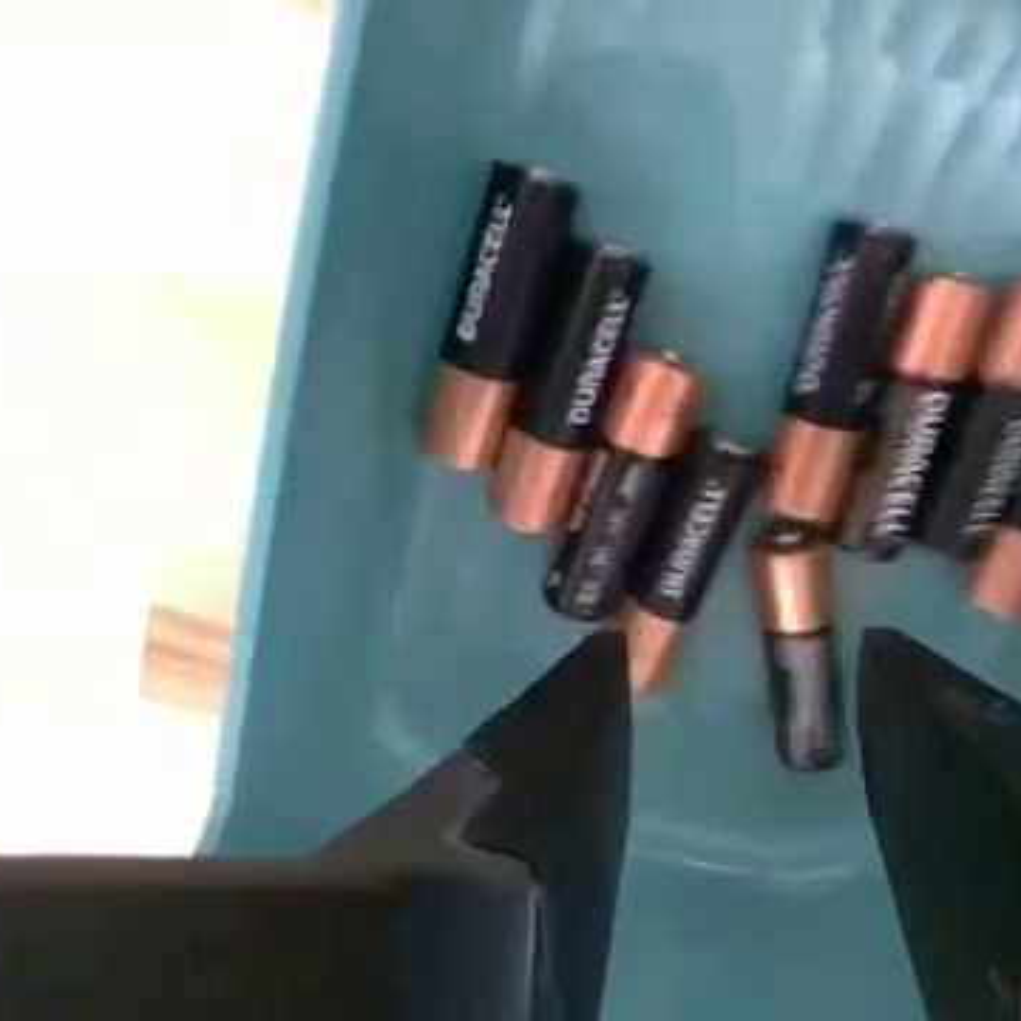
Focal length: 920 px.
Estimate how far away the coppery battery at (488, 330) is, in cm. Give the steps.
Actual size ~ 5.0 cm
Edges: (448, 462), (540, 167)
Size in the image = sqrt((540 - 448)**2 + (462 - 167)**2) = 309 px
Distance from the camera = focal length * actual size / size in the image = 920 * 5.0 / 309 = 14.9 cm
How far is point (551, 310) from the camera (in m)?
0.148
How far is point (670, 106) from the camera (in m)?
0.144
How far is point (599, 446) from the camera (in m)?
0.157
